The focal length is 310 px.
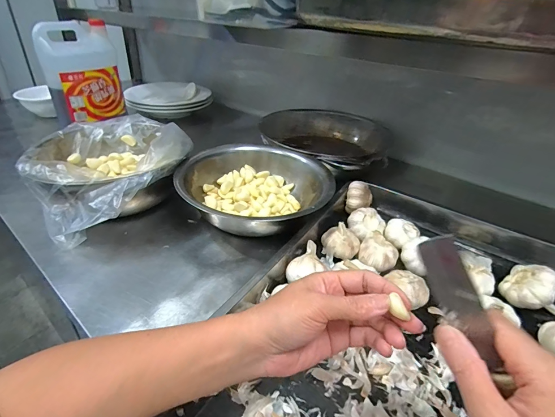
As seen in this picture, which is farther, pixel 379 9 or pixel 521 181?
pixel 521 181

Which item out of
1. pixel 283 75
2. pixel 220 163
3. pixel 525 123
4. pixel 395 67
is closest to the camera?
pixel 220 163

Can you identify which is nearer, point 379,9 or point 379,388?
point 379,388

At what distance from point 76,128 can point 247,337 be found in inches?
24.89

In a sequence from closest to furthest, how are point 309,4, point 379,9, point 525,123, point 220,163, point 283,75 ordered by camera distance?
point 379,9
point 309,4
point 220,163
point 525,123
point 283,75

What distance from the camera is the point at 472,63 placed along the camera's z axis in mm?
1091

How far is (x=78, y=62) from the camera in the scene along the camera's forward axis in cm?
82.0

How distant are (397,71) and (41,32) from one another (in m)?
1.148

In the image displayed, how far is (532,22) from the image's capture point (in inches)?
15.64

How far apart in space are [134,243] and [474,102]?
1.171 meters

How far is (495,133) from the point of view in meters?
1.122

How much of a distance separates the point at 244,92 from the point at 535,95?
100.3cm

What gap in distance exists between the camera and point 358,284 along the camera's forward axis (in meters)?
0.283

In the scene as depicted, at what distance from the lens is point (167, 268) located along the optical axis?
0.472 metres

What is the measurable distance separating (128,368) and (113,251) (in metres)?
0.306

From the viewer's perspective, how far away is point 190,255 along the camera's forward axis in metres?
0.507

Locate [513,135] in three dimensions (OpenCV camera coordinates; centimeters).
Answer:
(75.9, -23.5, 109.2)

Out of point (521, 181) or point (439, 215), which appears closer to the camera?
point (439, 215)

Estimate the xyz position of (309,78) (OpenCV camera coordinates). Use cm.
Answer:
(12.9, -54.6, 134.3)

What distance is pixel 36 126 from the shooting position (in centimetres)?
101.7

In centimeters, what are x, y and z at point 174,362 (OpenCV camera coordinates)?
(-8.2, 12.2, 24.2)

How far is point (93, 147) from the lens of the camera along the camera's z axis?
0.641 meters

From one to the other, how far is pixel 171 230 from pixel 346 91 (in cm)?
106.8
